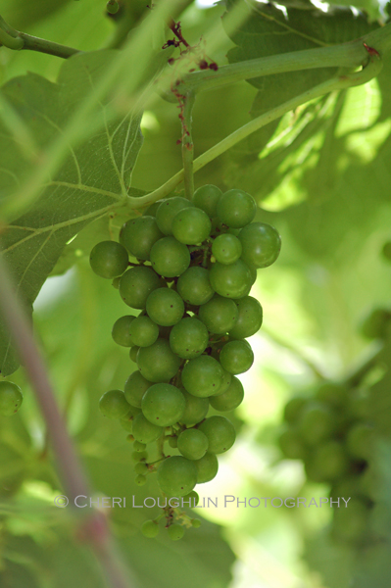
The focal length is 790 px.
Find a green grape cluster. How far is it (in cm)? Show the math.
Pixel: (184, 329)
Edge pixels: (172, 538), (202, 188)
Apparent size = sqrt((202 - 172)^2 + (538 - 188)^2) = 351 px
True size: about 11.3 cm
Depth = focal length * true size / apparent size = 790 * 11.3 / 351 = 25.4 cm
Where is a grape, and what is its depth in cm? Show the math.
Pixel: (158, 362)
Edge pixels: (146, 347), (171, 378)
Apparent size = sqrt((171 - 146)^2 + (378 - 347)^2) = 40 px
True size: about 1.3 cm
Depth = focal length * true size / apparent size = 790 * 1.3 / 40 = 25.7 cm
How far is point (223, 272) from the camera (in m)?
0.245
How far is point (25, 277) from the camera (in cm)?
27.5
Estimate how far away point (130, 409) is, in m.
0.272
